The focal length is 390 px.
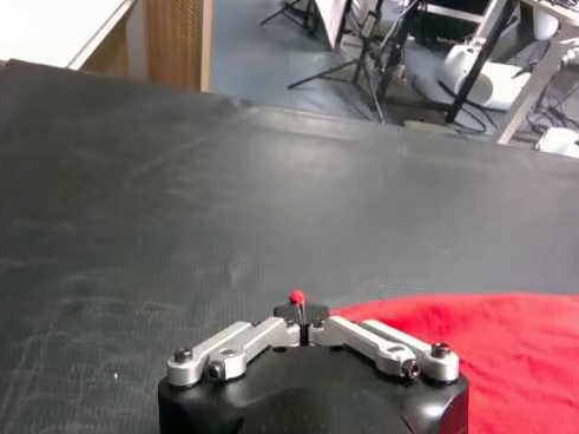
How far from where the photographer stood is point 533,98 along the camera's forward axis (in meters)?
1.534

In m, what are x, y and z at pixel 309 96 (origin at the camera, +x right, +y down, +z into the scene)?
(0.114, -0.691, 2.219)

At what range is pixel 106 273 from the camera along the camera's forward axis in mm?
229

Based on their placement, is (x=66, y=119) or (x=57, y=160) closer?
(x=57, y=160)

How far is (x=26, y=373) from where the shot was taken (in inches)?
7.14

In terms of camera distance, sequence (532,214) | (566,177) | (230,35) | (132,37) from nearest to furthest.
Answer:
(532,214), (566,177), (132,37), (230,35)

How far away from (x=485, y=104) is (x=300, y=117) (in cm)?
252.9

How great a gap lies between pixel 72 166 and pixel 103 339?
0.483 feet

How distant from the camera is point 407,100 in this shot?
231.1 centimetres

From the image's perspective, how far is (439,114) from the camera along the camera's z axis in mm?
2350

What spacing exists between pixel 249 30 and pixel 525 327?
9.610 feet

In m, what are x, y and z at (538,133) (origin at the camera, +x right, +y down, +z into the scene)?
(1.545, -0.516, 2.403)

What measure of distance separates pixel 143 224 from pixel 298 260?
0.109 meters

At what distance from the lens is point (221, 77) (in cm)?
218.3

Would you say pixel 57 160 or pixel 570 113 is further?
pixel 570 113

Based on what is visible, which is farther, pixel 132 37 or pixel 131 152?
pixel 132 37

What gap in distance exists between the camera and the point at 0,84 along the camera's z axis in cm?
34.0

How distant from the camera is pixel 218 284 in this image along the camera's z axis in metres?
0.241

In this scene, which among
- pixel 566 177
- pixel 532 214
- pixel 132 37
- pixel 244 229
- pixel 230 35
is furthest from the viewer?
pixel 230 35

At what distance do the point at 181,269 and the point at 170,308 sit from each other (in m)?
0.029

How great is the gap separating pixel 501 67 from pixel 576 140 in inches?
34.64

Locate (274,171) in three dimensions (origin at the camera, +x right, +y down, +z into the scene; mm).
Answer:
(-13, -39, 335)

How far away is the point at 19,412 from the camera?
170mm
